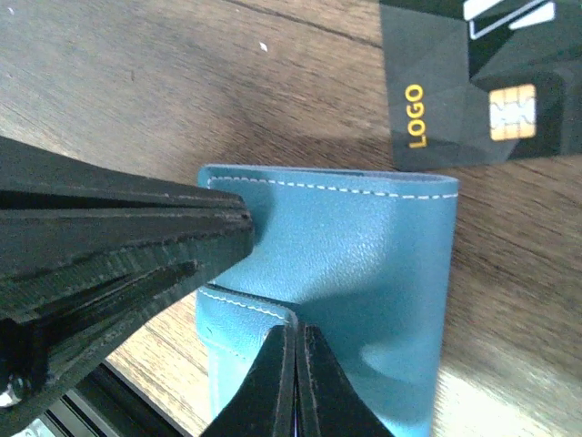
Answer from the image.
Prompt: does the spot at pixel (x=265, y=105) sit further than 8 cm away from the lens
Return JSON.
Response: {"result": true}

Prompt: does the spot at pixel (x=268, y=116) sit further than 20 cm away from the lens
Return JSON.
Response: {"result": false}

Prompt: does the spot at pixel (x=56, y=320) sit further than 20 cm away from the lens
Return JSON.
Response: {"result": false}

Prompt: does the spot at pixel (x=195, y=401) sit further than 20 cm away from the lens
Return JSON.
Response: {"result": false}

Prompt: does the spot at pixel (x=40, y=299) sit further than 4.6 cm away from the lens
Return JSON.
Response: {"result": true}

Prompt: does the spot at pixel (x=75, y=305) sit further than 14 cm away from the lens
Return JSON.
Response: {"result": false}

